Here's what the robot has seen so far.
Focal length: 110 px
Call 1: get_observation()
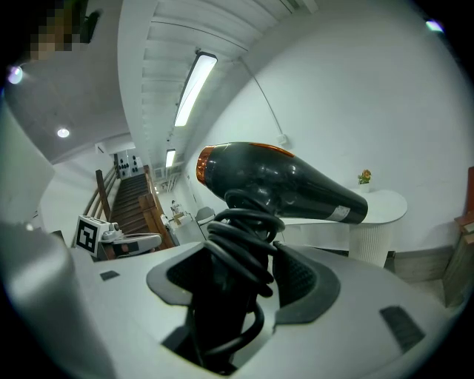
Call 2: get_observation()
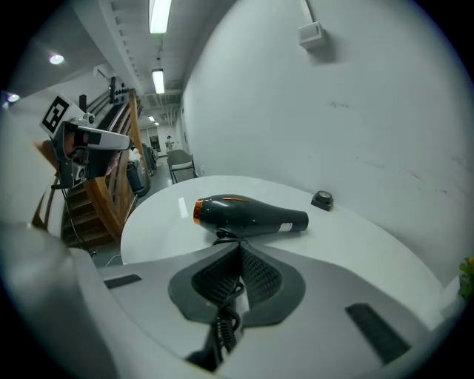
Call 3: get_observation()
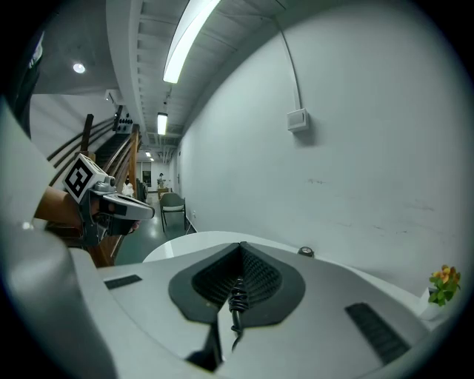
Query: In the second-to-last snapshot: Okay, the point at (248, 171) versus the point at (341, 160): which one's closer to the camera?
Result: point at (341, 160)
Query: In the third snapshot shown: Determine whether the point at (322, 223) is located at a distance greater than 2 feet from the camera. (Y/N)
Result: N
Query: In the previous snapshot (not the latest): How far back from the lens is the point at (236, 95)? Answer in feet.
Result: 2
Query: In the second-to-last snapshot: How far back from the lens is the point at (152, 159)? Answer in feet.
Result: 10
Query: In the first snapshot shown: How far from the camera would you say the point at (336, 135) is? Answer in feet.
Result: 2
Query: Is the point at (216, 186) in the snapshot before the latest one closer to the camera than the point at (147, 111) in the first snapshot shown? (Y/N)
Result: Y
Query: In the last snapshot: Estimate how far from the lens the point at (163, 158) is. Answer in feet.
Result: 12
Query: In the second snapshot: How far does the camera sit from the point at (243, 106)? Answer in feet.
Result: 2
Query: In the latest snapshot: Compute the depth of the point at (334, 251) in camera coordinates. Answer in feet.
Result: 1
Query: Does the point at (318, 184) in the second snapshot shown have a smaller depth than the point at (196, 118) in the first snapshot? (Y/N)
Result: Y
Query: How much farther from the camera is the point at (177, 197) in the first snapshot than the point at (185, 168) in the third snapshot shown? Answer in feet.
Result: 8
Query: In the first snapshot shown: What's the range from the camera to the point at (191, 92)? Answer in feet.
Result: 3
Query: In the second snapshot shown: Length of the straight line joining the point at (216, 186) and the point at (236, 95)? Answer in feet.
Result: 2
